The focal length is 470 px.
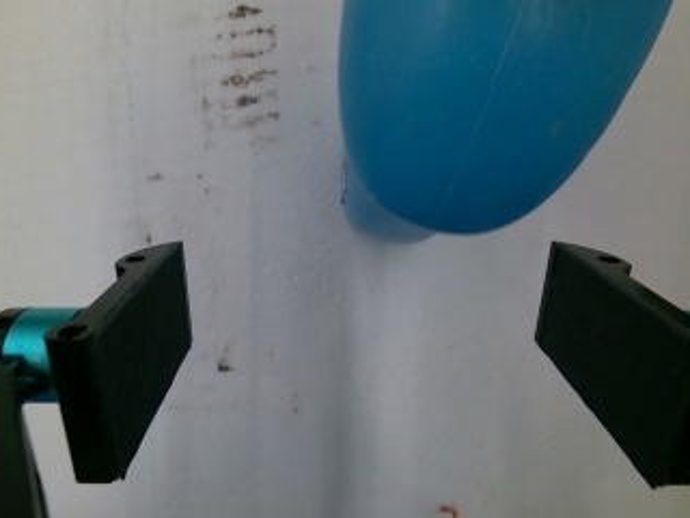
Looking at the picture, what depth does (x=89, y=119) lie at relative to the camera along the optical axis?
0.235 m

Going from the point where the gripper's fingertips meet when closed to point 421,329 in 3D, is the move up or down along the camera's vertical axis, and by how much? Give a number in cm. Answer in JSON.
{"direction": "down", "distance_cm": 2.8}

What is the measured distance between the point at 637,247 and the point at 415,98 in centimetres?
21.0

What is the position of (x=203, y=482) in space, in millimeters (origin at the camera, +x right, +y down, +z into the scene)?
(-73, 116, 238)

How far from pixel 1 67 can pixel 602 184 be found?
0.313 meters

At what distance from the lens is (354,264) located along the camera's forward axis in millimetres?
237

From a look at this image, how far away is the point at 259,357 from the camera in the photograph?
0.237 m

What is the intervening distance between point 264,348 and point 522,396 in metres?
0.132

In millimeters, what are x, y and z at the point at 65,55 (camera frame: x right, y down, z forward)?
(-145, -106, 234)

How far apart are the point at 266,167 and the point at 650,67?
0.644 feet

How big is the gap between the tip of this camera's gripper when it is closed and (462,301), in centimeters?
13.6

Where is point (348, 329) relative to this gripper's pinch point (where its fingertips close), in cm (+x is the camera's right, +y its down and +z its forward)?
(-0.3, 2.8, 12.3)

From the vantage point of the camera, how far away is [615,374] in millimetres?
85

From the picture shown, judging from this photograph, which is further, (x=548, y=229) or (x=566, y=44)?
(x=548, y=229)

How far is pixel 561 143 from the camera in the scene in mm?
78

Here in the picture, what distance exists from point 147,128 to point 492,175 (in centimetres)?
20.6

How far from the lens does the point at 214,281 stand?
0.236 metres

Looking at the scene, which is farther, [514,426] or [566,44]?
[514,426]

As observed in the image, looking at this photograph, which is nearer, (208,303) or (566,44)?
(566,44)

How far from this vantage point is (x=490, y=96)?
2.83 inches

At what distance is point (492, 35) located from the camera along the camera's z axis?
0.221ft

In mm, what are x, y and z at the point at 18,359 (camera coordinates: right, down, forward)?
(-53, 16, 73)

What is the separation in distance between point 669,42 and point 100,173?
293 millimetres

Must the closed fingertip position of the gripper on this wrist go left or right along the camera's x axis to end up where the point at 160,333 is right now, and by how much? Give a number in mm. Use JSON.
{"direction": "left", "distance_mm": 41}

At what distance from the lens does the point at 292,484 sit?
0.782ft
